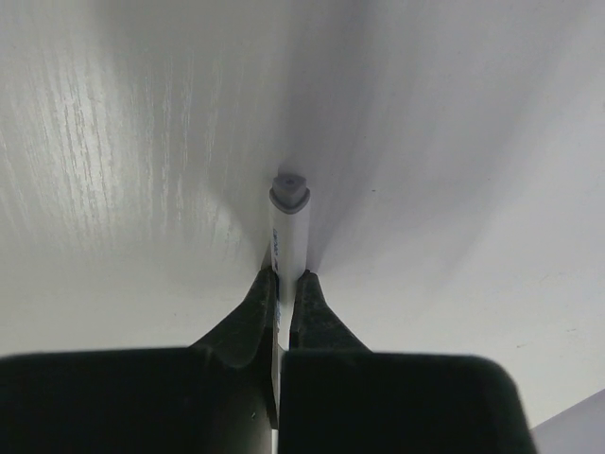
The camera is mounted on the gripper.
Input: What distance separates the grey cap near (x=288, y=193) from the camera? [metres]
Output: 0.11 metres.
